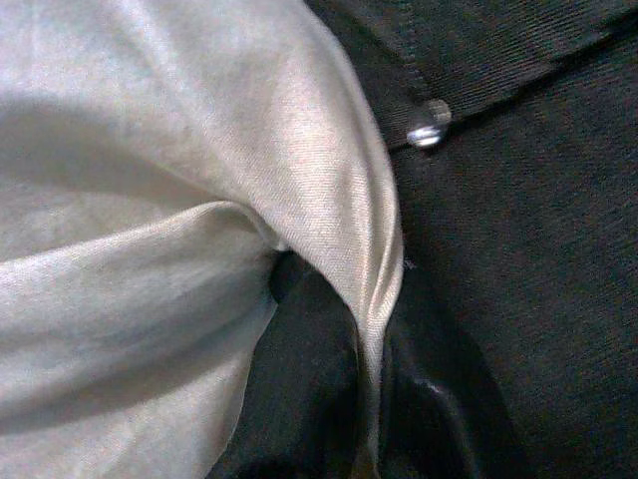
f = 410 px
1. In three-dimensional space, how far apart are the spot at pixel <396, 416> and the spot at pixel <498, 266>? Answer in millimeters.
46
2. The spot at pixel <357, 441> is how far from the spot at pixel <206, 174>? Answer in millimeters.
55
3. please estimate depth for the spot at pixel <498, 266>
Answer in millimeters.
92
4. What's the depth of the spot at pixel <396, 416> in this frame? Answer in millimeters.
63
5. What distance is there between the spot at pixel <259, 110> and the spot at pixel <529, 392>? Answer in millimeters.
83
